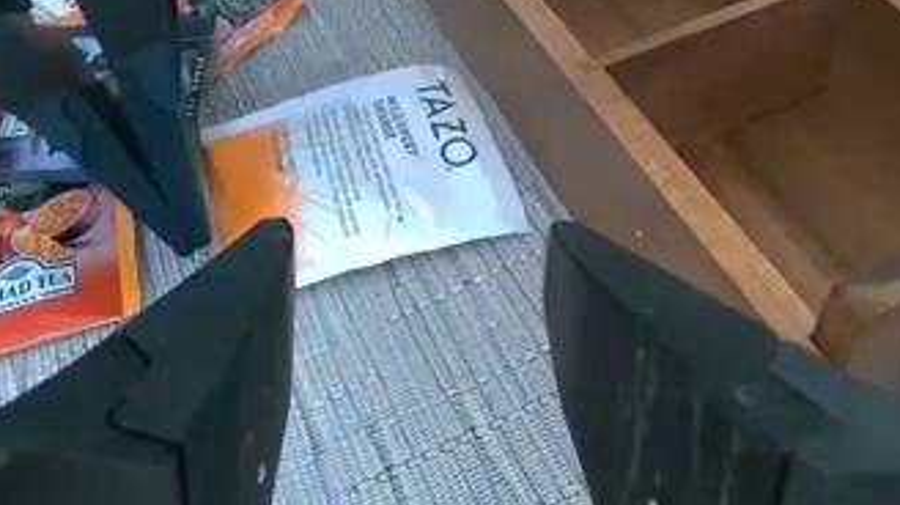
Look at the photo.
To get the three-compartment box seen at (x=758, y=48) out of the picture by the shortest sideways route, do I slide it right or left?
right
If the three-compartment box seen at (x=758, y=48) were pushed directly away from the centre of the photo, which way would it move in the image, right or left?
right
